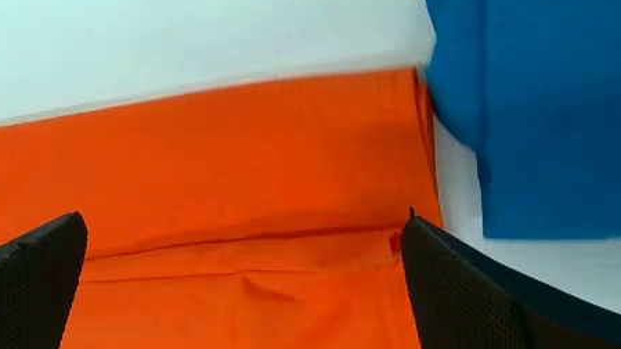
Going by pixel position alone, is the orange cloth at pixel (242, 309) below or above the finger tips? below
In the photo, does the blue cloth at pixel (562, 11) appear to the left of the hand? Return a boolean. false
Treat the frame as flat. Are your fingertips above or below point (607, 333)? above
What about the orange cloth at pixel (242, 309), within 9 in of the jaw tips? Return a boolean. true
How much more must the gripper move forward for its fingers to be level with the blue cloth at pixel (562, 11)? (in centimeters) around 10.3 cm
